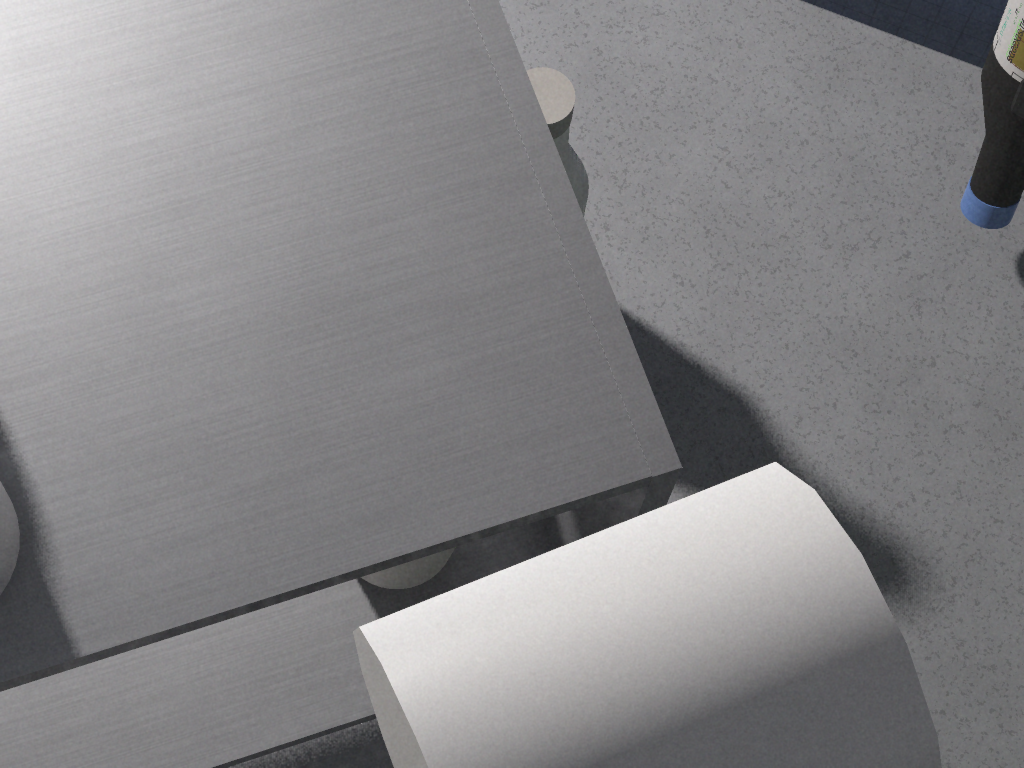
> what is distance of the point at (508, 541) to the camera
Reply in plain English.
Along the camera's viewing axis, the point at (508, 541) is 88.2 cm out.
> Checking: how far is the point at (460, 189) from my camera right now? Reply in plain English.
Along the camera's viewing axis, the point at (460, 189) is 69.2 cm out.
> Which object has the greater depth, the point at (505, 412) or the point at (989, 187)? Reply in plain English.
Comparing how far the point at (505, 412) and the point at (989, 187) are from the camera, the farther is the point at (989, 187).
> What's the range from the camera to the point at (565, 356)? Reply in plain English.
The distance from the camera to the point at (565, 356) is 67.3 cm.
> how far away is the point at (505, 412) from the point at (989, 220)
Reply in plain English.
The point at (989, 220) and the point at (505, 412) are 56.5 cm apart.
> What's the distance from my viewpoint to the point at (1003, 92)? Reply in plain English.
The depth of the point at (1003, 92) is 107.3 cm.
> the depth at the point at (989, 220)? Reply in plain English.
Judging by eye, the point at (989, 220) is 115.2 cm from the camera.
